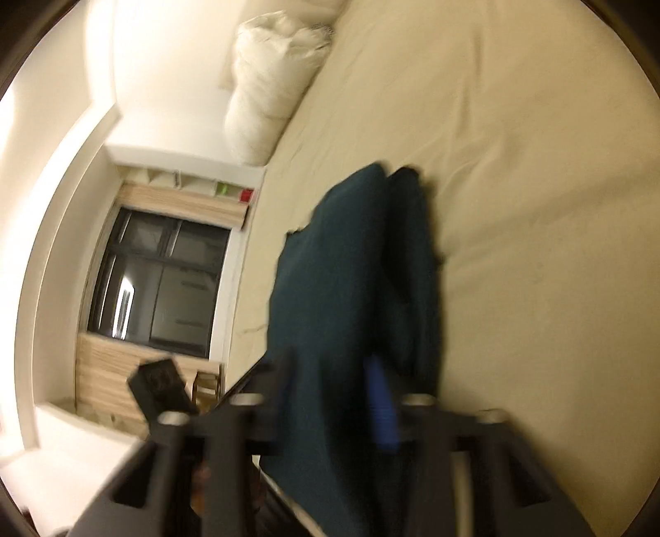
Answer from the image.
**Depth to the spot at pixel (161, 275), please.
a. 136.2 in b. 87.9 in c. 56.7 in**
b

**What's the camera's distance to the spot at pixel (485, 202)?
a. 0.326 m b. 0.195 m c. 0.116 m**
c

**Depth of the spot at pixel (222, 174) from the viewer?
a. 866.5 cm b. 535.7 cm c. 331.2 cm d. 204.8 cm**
d

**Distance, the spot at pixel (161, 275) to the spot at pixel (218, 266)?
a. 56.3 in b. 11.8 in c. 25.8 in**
c

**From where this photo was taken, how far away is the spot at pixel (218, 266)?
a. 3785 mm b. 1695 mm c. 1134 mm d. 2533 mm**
d

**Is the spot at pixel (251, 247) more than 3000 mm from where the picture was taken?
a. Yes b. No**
b

